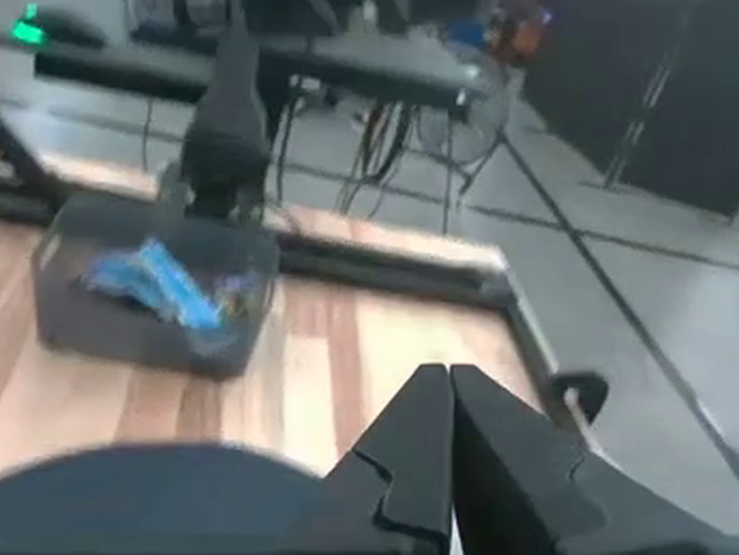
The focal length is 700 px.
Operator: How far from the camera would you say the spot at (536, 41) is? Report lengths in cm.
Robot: The spot at (536, 41) appears at a camera distance of 466 cm.
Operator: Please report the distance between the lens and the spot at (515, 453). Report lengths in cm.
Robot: Relative to the camera, the spot at (515, 453) sits at a depth of 7 cm.
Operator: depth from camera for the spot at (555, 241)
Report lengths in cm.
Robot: The camera's distance to the spot at (555, 241) comes out to 351 cm.
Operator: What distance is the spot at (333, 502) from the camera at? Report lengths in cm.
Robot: The scene depth at the spot at (333, 502) is 6 cm.
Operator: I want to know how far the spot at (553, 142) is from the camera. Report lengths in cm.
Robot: The spot at (553, 142) appears at a camera distance of 469 cm.
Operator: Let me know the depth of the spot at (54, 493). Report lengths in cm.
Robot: Measured from the camera, the spot at (54, 493) is 47 cm away.
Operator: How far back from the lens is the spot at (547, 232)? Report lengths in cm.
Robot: From where the picture was taken, the spot at (547, 232) is about 356 cm away.
